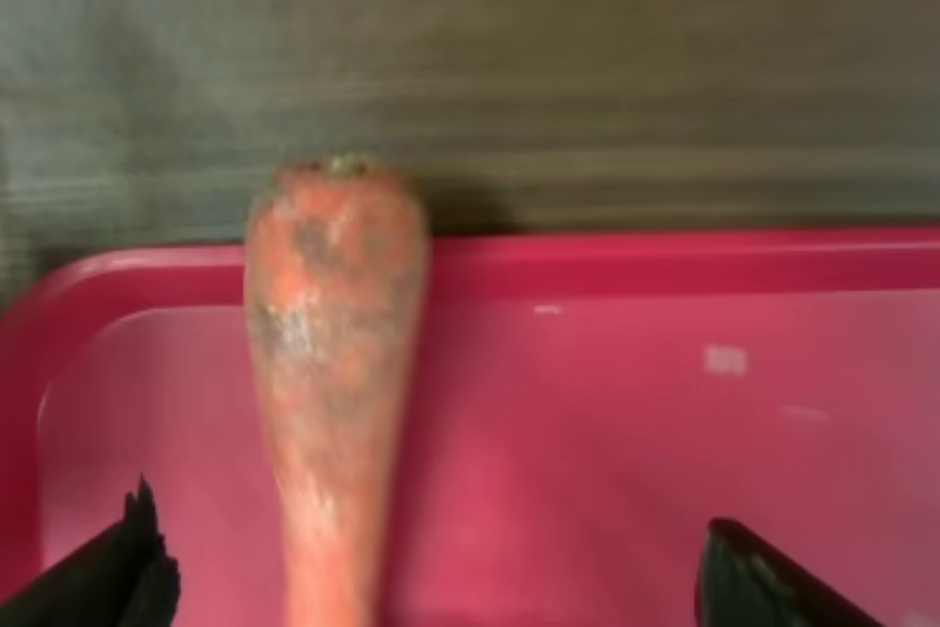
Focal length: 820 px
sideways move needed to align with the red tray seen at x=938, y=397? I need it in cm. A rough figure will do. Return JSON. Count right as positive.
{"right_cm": 12}
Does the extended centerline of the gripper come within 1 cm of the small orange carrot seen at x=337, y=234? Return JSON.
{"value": false}
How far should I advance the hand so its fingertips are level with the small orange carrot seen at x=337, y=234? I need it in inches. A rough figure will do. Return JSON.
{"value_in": 3}
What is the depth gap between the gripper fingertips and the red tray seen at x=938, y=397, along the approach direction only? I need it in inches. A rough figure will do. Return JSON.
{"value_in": 4}
